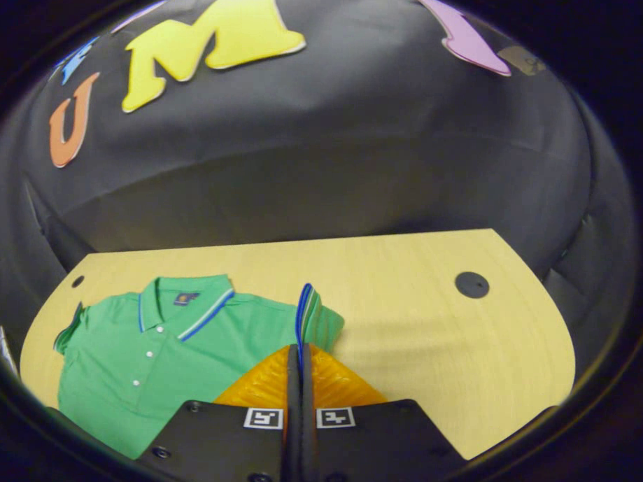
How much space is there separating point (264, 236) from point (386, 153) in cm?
26.4

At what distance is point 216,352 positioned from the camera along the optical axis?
0.204 m

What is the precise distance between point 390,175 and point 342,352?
0.283 m

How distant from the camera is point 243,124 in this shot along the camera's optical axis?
266mm

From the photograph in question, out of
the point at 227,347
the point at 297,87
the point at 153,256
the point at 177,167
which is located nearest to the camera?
the point at 227,347

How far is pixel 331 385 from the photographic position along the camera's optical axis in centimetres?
8.4

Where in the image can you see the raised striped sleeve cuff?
(306, 315)

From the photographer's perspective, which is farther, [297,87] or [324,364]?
[297,87]

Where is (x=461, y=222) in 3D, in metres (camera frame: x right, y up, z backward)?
(0.278, 0.043, -0.380)

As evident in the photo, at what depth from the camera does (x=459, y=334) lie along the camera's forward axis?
20.0 centimetres

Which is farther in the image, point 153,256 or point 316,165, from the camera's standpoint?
point 153,256

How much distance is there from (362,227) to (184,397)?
15.25 inches

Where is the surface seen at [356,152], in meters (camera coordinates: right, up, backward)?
(0.053, 0.144, -0.299)

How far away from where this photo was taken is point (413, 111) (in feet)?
0.824

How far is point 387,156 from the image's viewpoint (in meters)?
0.301

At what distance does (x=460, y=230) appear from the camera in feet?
1.284

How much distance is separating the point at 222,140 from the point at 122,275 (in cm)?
38.6

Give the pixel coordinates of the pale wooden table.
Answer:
(411,328)

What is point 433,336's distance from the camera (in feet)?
0.678
